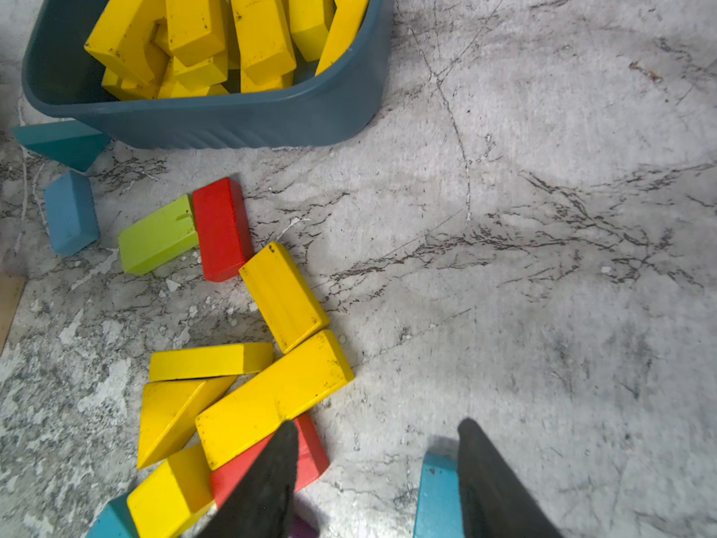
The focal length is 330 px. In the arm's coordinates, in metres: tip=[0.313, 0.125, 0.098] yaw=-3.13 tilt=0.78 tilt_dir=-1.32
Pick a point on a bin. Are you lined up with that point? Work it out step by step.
Bin: pixel (237, 120)
Where the gripper would land if it went straight down: (415, 404)
Gap right in the image ≈ -0.094 m
Gap up in the image ≈ 0.144 m
Image right, in the arm's axes = (cos(yaw), sin(yaw)) = (cos(-3.13), sin(-3.13)) = (-1.000, -0.012)
Image up, in the arm's axes = (-sin(yaw), cos(yaw)) = (0.012, -1.000)
Move = gap right · image right + gap up · image up = -0.094 · (-1.000, -0.012) + 0.144 · (0.012, -1.000) = (0.096, -0.143) m
Goal = tip + move = (0.313, 0.125) + (0.096, -0.143) = (0.409, -0.018) m
Distance to move = √(0.096² + (-0.143)²) = 0.172 m
Lined up (within 0.02 m)? 0.172 ≥ 0.02, so no
